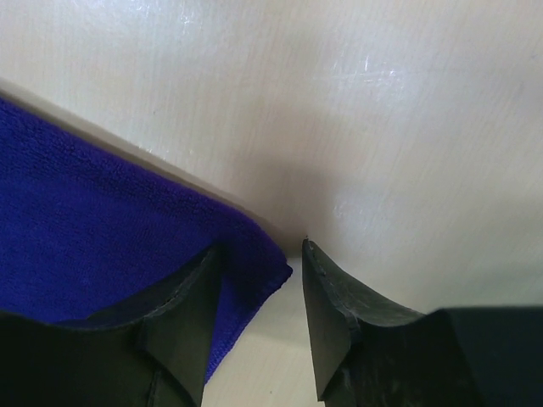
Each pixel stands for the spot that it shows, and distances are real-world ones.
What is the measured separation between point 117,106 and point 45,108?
0.030m

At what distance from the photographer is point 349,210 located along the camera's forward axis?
0.147m

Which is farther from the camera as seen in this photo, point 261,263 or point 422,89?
point 261,263

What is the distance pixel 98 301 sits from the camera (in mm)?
168

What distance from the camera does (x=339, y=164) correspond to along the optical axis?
0.139 meters

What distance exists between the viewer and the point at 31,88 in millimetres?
131

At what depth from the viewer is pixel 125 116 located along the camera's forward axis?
0.134 meters

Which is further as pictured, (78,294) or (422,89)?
(78,294)

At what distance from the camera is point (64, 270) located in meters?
0.161

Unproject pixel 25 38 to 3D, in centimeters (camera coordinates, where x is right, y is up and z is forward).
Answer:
(-9.2, 6.2, 12.3)

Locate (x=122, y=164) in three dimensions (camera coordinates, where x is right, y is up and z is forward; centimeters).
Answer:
(-6.2, 1.7, 13.7)

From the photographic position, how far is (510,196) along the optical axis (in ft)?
0.464

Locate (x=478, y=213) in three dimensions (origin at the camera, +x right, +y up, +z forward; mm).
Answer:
(89, -3, 145)

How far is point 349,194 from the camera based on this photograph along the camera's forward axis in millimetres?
144

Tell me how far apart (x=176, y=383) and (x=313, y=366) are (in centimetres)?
4.2

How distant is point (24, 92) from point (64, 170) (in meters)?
0.033

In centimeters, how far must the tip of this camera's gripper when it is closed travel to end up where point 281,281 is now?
2.2

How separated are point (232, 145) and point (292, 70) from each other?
0.122 ft

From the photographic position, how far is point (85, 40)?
12.3 cm

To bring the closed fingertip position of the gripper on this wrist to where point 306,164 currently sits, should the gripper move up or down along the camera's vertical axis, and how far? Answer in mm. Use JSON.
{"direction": "up", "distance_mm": 37}

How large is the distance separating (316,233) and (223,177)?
0.049m

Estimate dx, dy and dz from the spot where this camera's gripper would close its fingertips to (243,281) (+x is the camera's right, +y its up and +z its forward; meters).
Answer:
(-0.009, -0.017, 0.012)

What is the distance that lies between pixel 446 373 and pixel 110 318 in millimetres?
63

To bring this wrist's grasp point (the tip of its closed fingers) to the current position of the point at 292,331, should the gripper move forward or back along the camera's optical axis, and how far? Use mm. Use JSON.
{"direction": "forward", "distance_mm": 29}
